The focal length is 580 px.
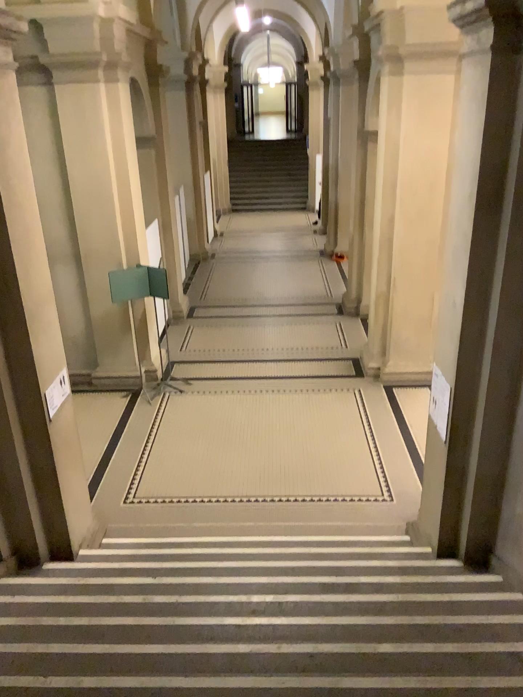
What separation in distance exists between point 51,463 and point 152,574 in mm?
1112

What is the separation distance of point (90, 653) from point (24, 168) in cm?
293

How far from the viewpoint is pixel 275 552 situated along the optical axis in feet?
15.3

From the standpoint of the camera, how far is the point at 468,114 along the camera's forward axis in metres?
3.49

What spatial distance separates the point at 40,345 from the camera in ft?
13.7

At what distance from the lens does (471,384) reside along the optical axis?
389cm

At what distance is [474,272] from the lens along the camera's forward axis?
3680 mm

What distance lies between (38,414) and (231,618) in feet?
6.46

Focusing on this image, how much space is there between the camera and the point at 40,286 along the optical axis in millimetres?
4070

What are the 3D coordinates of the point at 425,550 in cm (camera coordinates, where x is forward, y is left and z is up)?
(461, -131, -167)

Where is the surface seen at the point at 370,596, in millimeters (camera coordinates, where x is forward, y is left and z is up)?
(3689, -701, -1628)

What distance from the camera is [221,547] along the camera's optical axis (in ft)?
15.8

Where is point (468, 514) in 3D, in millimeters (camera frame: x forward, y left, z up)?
(4125, -1482, -1238)

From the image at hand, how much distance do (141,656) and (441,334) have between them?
2897 mm

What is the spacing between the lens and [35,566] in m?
4.37

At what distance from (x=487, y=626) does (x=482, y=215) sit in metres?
2.37

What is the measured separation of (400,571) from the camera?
4.17m

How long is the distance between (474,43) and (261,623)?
356cm
